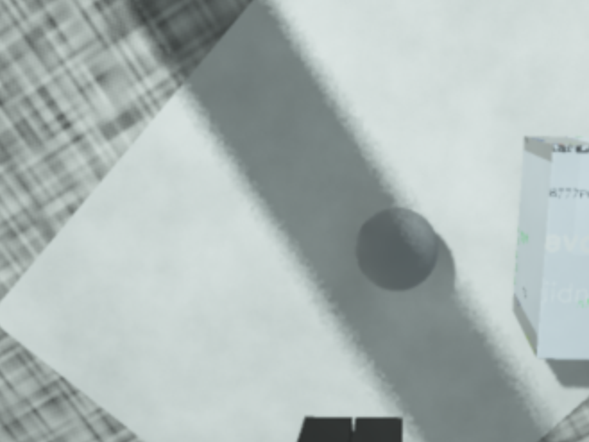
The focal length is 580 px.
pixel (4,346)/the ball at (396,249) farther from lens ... pixel (4,346)
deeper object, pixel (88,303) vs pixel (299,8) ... pixel (88,303)
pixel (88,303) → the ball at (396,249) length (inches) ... 7
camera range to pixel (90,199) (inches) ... 13
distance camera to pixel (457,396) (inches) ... 13
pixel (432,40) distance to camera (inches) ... 11
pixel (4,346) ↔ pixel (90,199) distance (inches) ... 4
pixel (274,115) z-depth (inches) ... 12
